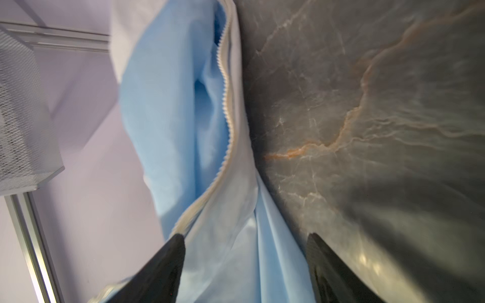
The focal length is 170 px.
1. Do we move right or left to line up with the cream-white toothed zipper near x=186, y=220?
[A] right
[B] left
B
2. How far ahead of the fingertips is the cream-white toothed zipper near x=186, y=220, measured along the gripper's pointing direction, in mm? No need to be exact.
16 mm.
